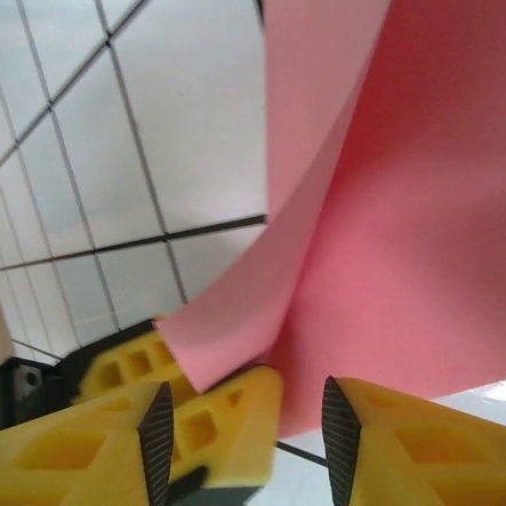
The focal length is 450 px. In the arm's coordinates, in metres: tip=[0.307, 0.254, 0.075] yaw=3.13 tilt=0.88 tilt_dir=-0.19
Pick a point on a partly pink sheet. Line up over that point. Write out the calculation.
Partly pink sheet: at (415, 299)
Spot straight below the gripper: (408, 308)
Offset right in the picture ≈ 0.002 m
Offset up in the picture ≈ 0.003 m
Picture right, in the arm's axes = (cos(yaw), sin(yaw)) = (cos(3.13), sin(3.13)) = (-1.000, 0.012)
Picture up, in the arm's axes = (-sin(yaw), cos(yaw)) = (-0.012, -1.000)
Move = offset right × picture right + offset up × picture up = 0.002 × (-1.000, 0.012) + 0.003 × (-0.012, -1.000) = (-0.002, -0.003) m
Target = tip + move = (0.307, 0.254) + (-0.002, -0.003) = (0.305, 0.251) m
Length of the move = √((-0.002)² + (-0.003)²) = 0.004 m
Already lined up (within 0.02 m)? 0.004 < 0.02, so yes
